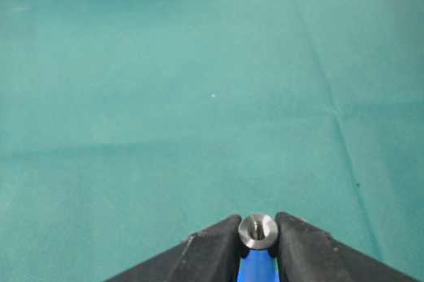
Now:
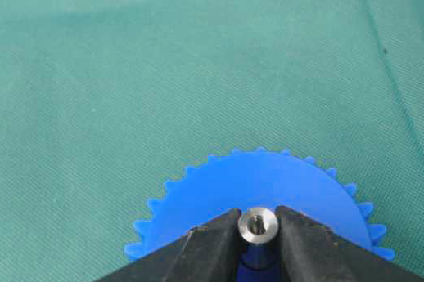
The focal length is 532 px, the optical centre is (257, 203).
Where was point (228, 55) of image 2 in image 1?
[233, 184]
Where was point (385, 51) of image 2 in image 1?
[358, 186]
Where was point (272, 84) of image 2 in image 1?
[267, 210]
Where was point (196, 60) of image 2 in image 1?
[206, 188]
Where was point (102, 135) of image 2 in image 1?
[129, 248]
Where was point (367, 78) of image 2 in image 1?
[342, 208]
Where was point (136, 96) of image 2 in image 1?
[157, 216]
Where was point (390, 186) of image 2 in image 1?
out of view
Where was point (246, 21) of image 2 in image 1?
[248, 157]
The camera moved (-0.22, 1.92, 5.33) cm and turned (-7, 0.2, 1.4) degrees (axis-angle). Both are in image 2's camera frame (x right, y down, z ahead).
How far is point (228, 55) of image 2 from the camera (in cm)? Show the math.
In image 1: (233, 184)
Lens distortion: small
Without the rotation = (233, 184) rotated by (7, -0.2, -1.4) degrees = (230, 119)
Parallax in y = 119 - 55 = 64 px
Pixels from centre = 119 - 203 = -84 px
Depth = (focal length * move down - pixels from centre * move ahead) / parallax = (532 * 1.92 - (-84) * 5.33) / 64 = (1021.44 - (-447.72)) / 64 = 1469.16 / 64 = 23.0 cm
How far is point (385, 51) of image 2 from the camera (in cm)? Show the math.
In image 1: (358, 186)
Lens distortion: small
Without the rotation = (358, 186) rotated by (7, -0.2, -1.4) degrees = (356, 118)
Parallax in y = 118 - 51 = 67 px
Pixels from centre = 118 - 203 = -85 px
Depth = (focal length * move down - pixels from centre * move ahead) / parallax = (532 * 1.92 - (-85) * 5.33) / 67 = (1021.44 - (-453.05)) / 67 = 1474.49 / 67 = 22.0 cm
